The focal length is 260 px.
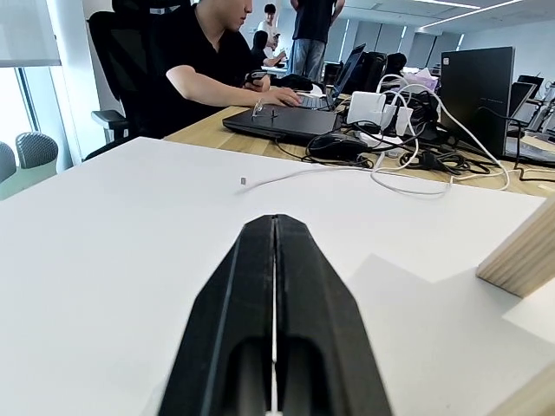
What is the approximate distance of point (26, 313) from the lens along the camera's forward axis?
6.09 inches

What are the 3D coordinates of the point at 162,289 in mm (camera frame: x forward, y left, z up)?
(182, 78, -52)

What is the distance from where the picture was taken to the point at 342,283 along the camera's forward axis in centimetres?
6.5

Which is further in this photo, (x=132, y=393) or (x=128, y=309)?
(x=128, y=309)

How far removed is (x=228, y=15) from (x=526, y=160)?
0.99m

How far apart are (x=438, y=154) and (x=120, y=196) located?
615mm

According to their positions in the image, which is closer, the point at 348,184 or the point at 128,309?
the point at 128,309

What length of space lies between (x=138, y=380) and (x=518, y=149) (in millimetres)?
922

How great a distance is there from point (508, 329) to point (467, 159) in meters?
0.53

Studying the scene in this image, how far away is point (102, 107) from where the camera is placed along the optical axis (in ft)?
4.18

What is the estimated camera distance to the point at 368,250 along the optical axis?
246mm

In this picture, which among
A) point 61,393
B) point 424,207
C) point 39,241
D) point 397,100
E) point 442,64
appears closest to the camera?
point 61,393

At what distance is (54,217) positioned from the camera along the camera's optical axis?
0.778ft

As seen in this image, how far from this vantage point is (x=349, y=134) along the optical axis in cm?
60.7

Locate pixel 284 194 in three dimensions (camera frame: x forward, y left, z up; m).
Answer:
(0.328, -0.011, 0.025)

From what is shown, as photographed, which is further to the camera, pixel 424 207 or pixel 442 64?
pixel 442 64

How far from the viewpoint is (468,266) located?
238 mm

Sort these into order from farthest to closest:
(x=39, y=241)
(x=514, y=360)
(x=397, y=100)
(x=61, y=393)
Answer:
(x=397, y=100) > (x=39, y=241) > (x=514, y=360) > (x=61, y=393)

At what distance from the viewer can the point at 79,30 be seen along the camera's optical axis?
1.12 m

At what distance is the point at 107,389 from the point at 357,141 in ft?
1.60

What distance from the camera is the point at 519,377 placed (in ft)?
0.50

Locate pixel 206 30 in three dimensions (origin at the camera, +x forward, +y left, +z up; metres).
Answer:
(0.923, 0.241, 0.643)

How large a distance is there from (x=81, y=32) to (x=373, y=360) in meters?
1.60
